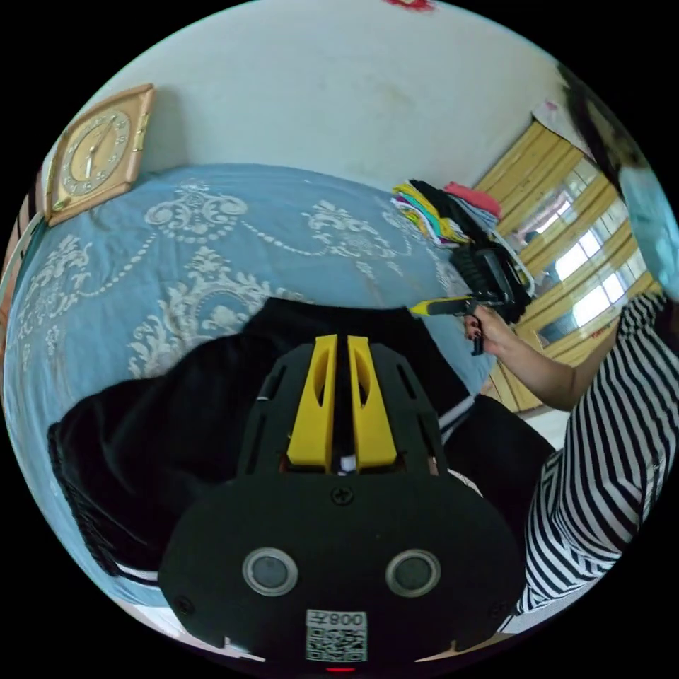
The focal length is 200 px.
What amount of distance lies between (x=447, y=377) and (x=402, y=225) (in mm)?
683

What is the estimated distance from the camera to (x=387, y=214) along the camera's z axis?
0.70 meters

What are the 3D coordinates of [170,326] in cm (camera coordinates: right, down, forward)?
(-24.3, -3.0, 21.3)

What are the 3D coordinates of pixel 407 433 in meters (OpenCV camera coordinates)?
(0.024, 0.033, 0.069)

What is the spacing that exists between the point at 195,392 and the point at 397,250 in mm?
638

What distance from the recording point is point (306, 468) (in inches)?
2.42

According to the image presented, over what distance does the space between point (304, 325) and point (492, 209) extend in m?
1.25

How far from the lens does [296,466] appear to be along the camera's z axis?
6.2 centimetres

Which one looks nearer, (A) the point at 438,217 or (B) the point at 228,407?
(B) the point at 228,407

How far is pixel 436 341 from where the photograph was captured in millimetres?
451

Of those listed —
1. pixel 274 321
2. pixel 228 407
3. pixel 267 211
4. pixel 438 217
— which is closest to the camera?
pixel 228 407

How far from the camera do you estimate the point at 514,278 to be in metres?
0.62

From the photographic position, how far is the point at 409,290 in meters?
0.50

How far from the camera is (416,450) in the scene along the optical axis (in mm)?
63

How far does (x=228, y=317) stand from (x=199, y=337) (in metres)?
0.05

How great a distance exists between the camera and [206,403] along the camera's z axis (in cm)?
19.3

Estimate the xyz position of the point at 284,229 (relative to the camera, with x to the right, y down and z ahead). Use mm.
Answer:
(-135, -268, 394)

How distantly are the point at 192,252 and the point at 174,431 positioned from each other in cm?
30.0

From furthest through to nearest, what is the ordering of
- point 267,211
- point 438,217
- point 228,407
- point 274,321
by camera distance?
point 438,217 > point 267,211 > point 274,321 > point 228,407

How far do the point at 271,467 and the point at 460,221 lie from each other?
3.425 ft

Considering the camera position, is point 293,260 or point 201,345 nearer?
point 201,345

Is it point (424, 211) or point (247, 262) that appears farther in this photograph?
point (424, 211)

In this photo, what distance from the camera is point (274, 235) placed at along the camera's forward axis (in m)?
0.37
